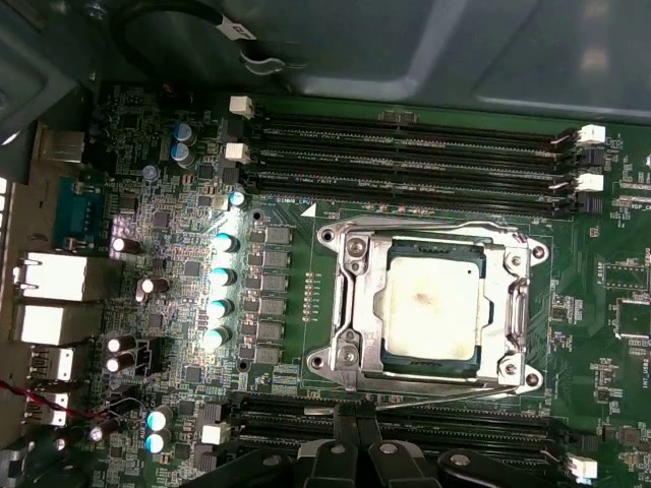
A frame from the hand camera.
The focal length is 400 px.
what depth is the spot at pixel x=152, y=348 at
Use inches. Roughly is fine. 7 in.
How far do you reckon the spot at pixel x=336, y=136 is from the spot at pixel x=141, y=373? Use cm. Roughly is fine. 13 cm.
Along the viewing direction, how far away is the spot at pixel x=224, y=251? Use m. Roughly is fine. 0.17 m.
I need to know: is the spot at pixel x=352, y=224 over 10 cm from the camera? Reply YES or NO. YES.
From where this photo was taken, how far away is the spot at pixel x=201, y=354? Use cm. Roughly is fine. 18 cm.
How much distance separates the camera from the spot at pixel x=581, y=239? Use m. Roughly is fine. 0.18 m.
